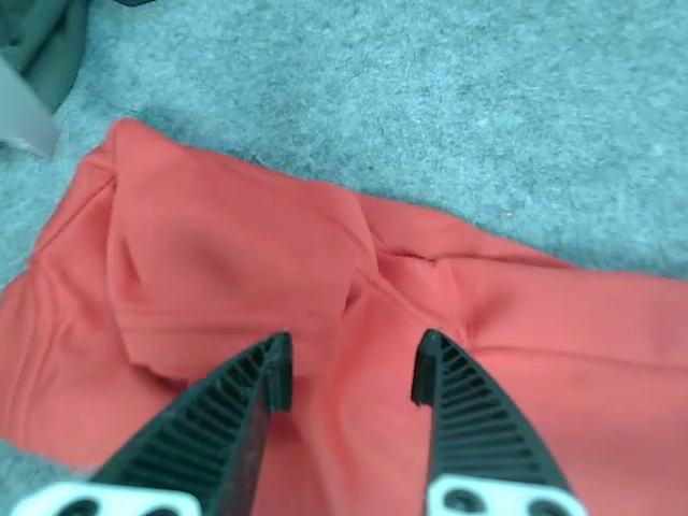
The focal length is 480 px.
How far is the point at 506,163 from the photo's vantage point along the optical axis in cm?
20.1

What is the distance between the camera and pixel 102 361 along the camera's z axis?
0.175m

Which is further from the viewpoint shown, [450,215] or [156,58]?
[156,58]

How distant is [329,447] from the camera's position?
0.589ft

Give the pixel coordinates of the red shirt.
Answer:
(237, 270)

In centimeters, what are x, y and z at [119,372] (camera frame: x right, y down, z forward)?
(-8.1, 4.0, 17.1)

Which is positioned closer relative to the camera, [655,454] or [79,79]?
[655,454]

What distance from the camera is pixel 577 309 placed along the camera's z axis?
0.604ft

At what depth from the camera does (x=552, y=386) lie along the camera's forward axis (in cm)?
18.3

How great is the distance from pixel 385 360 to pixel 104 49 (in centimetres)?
21.1

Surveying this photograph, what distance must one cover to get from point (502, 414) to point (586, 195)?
128mm

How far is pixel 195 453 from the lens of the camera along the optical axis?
0.087m

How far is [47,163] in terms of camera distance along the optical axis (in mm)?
238

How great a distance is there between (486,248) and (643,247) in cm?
5.7

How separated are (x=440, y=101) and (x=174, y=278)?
0.436 ft

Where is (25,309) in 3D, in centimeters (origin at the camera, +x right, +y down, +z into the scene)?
(-12.7, 2.0, 18.9)

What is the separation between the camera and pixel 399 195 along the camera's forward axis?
205 mm
